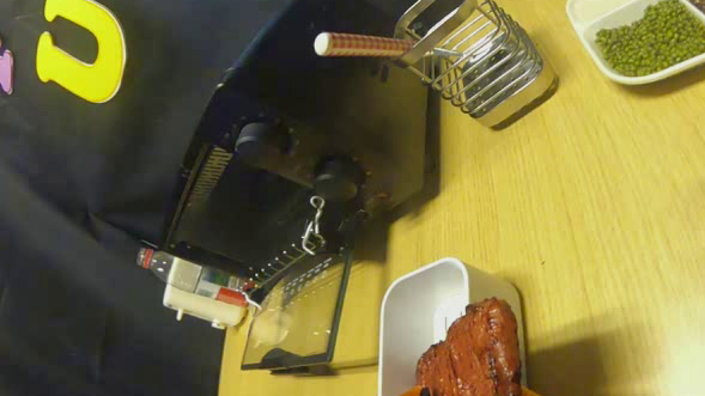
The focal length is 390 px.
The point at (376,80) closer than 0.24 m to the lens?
No.

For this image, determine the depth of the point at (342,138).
~0.274 m.

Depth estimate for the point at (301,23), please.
~0.295 m.

